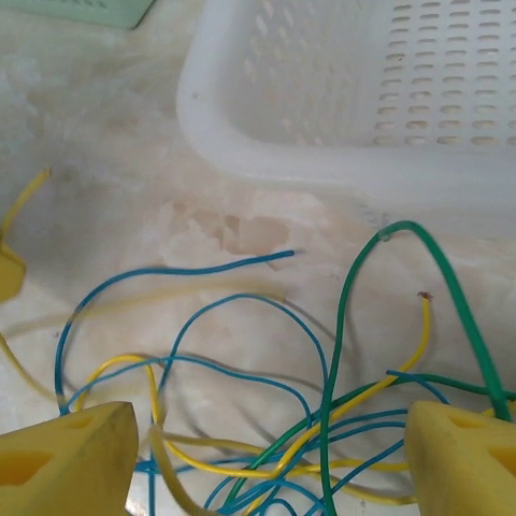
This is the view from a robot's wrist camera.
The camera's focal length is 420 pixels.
Suppose another picture is butted against this photo's left edge. Is the white basket at pixel (458, 113) nearer that shared border than the opposite edge?
no

In a horizontally flipped print of this photo, which half, right or left, should you tell a friend to check for the part of the white basket at pixel (458, 113)?
left

